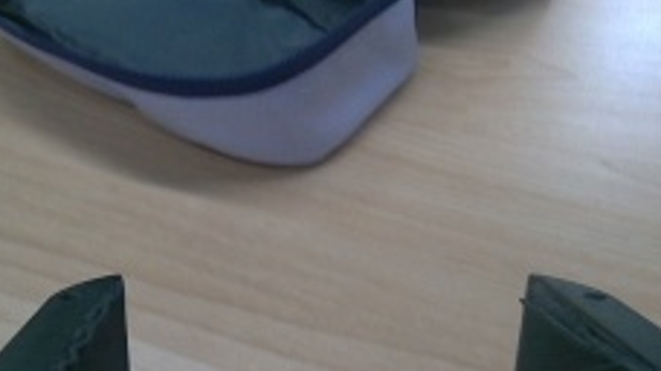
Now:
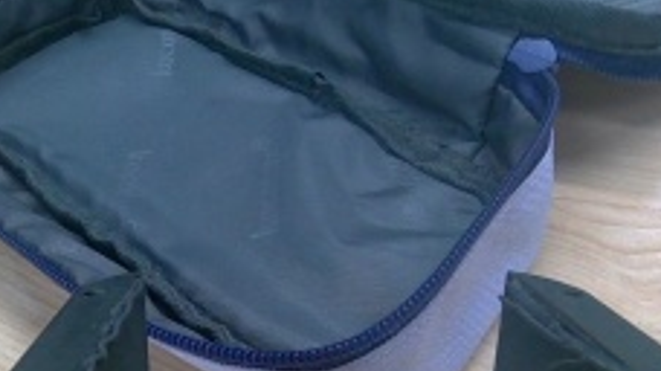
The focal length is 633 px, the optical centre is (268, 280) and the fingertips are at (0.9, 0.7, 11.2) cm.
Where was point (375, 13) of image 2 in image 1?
out of view
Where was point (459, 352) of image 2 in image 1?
[349, 118]
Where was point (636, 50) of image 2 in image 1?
out of view
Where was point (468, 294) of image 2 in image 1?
[351, 73]
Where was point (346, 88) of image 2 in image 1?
out of view
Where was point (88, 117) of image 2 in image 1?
[96, 9]
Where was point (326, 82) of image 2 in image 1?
out of view
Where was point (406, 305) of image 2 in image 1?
[302, 55]
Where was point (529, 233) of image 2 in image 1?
[398, 50]
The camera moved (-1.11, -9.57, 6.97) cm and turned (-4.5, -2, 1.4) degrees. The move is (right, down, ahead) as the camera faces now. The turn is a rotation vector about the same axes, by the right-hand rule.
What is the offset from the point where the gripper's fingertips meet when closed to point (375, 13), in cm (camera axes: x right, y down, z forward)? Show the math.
In image 1: out of view, so can't triangulate
Depth by eye ≈ 21.0 cm
Right of the camera = (x − centre x) × depth ÷ focal length = (375 − 268) × 21.0 ÷ 633 = 3.5 cm
Down from the camera = (y − centre y) × depth ÷ focal length = (13 − 280) × 21.0 ÷ 633 = -8.9 cm
Offset = (right, down, depth) − fingertips = (3.5, -8.9, 21.0) − (0.9, 0.7, 11.2) = (2.6, -9.6, 9.8) cm
Is that point where the fingertips would close? no
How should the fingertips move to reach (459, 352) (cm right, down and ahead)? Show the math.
In image 1: (349, 118)
Lens distortion: small
Corrected for the turn = (349, 118) rotated by (4.5, 2, -1.4) degrees = (369, 61)
Parallax in y = 61 − 352 = -291 px
Pixels from centre = 61 − 280 = -219 px
Depth = (focal length × move down − pixels from centre × move ahead) ÷ parallax = (633 × (-9.57) − (-219) × 6.97) ÷ (-291) = (-6057.81 − (-1526.43)) ÷ (-291) = -4531.38 ÷ (-291) = 15.6 cm
Right of the camera = (x − centre x) × depth ÷ focal length = (459 − 268) × 15.6 ÷ 633 = 4.7 cm
Down from the camera = (y − centre y) × depth ÷ focal length = (352 − 280) × 15.6 ÷ 633 = 1.8 cm
Offset = (right, down, depth) − fingertips = (4.7, 1.8, 15.6) − (0.9, 0.7, 11.2) = (3.8, 1.1, 4.4) cm
Is that point where the fingertips would close? no
